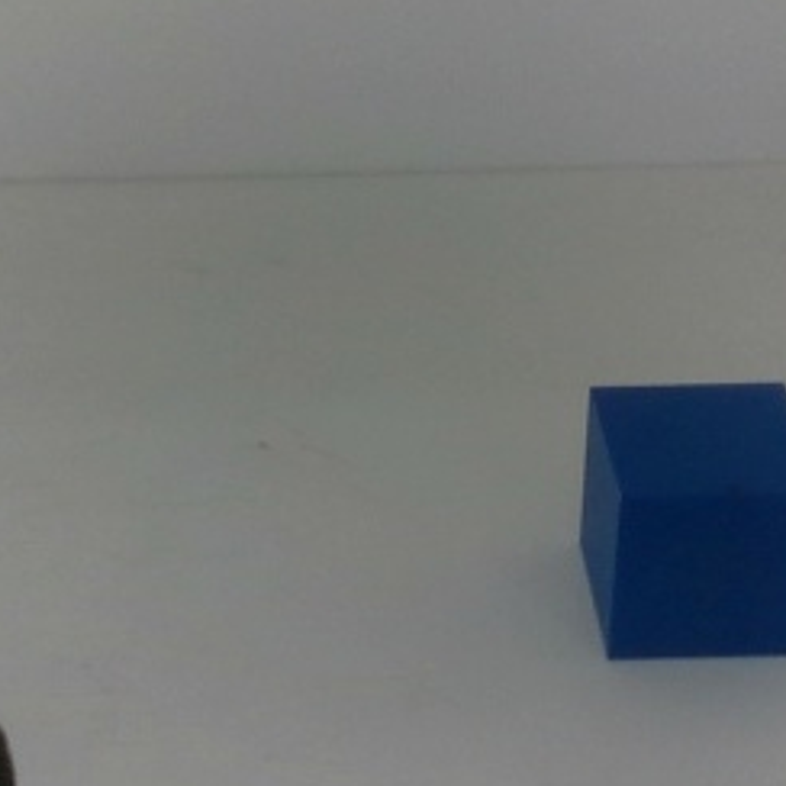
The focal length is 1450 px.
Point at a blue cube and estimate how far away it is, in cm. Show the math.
Position in the image: (710, 484)
Opposite edges: (704, 384), (712, 655)
Size in pixels = √((712 - 704)² + (655 - 384)²) = 271 px
Actual size ≈ 6.9 cm
Distance from the camera = focal length · actual size / size in pixels = 1450 · 6.9 / 271 = 36.9 cm
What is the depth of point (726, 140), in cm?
63.9
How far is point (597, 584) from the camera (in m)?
0.372
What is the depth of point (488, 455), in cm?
44.7
